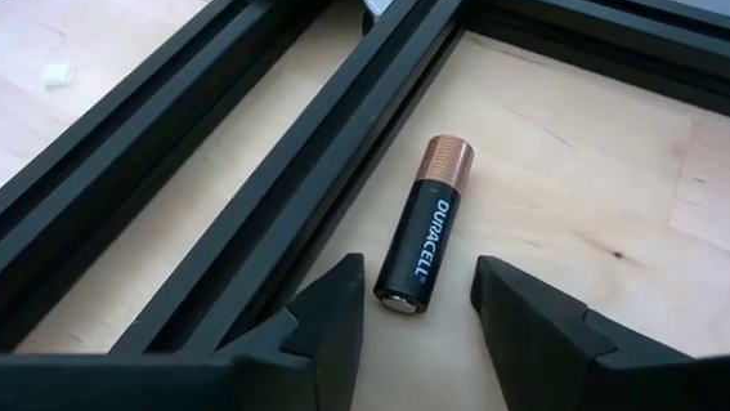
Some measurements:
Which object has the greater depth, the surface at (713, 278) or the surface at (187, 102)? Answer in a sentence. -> The surface at (187, 102), it's more distant.
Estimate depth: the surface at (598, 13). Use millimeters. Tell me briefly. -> Estimated at 123 mm.
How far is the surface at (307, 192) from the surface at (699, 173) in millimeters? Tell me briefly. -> Just about 105 mm.
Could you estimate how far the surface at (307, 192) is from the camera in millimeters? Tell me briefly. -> 100 mm from the camera.
